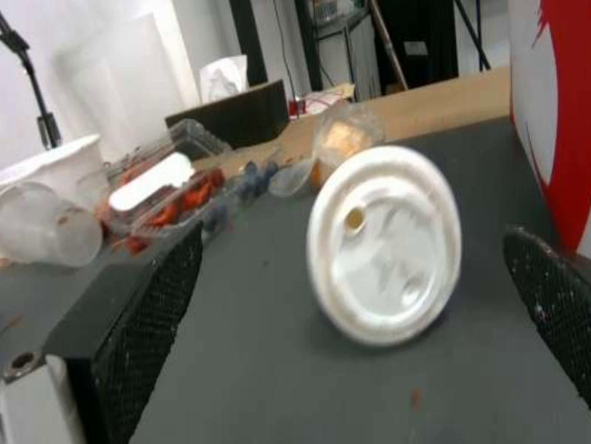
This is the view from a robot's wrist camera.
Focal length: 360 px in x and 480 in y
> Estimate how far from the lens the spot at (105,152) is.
38.1 inches.
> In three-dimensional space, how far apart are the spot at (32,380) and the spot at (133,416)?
0.9 inches.
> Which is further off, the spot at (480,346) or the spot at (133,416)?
The spot at (480,346).
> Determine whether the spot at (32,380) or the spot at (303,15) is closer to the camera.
The spot at (32,380).
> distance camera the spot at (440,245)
7.9 inches.
